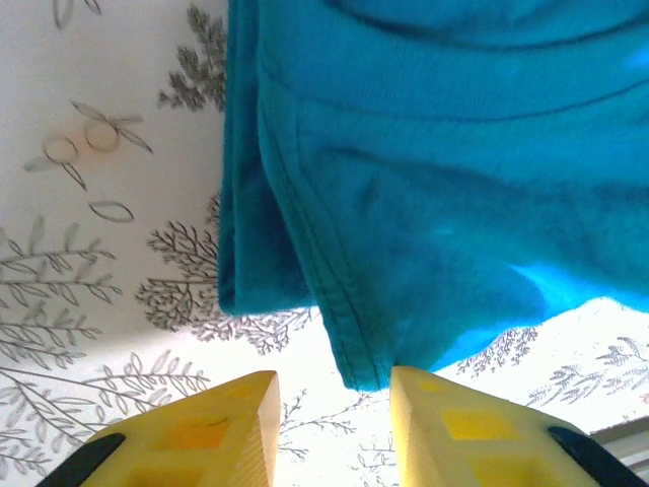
1. Which one is deeper in the image, the spot at pixel (535, 392) or the spot at pixel (217, 18)? Tell me briefly.
The spot at pixel (535, 392), I'd say.
2. Compare the spot at pixel (551, 388) with the spot at pixel (364, 218): which one is closer to the camera? Answer in a sentence.
The spot at pixel (364, 218) is nearer the lens.
3. Depth check: is the spot at pixel (535, 273) in front of the spot at pixel (271, 48) from the camera's point of view? (Y/N)
N
